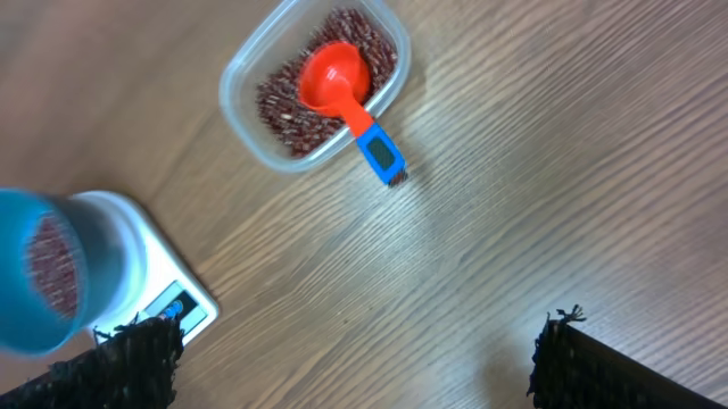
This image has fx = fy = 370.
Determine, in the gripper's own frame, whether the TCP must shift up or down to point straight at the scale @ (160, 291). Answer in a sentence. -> In the gripper frame, the vertical direction toward the scale @ (160, 291) is down.
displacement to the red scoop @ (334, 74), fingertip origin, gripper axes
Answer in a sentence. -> Seen from the gripper's frame, the fingertips reach the red scoop @ (334, 74) by moving 2.4 cm to the left, 4.0 cm up and 26.3 cm forward.
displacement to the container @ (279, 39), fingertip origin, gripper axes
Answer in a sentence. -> Seen from the gripper's frame, the fingertips reach the container @ (279, 39) by moving 7.3 cm to the left, 6.8 cm up and 27.7 cm forward.
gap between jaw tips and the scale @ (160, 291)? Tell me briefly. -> Straight-line range from the fingertips to the scale @ (160, 291): 39.9 cm.
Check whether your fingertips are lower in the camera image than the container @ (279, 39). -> Yes.
